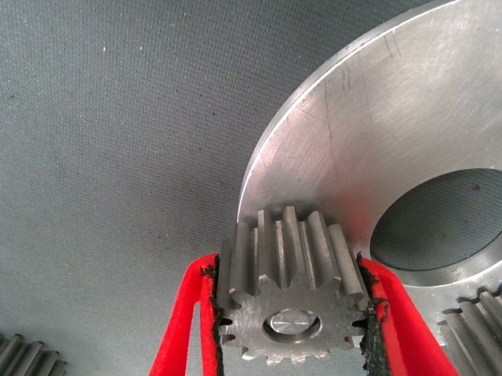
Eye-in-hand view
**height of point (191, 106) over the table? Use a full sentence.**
Measured up from the table, point (191, 106) is at 0.0 centimeters.

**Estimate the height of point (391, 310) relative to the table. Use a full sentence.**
Point (391, 310) is 3.6 centimeters above the table.

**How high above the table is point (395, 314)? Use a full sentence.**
Relative to the table, the height of point (395, 314) is 3.7 centimeters.

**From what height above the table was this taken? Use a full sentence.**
The lens's height over the table is 8.3 centimeters.

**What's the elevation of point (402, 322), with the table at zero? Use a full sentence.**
Point (402, 322) is 4.1 centimeters above the table.

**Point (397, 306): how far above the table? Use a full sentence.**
Measured up from the table, point (397, 306) is at 3.6 centimeters.

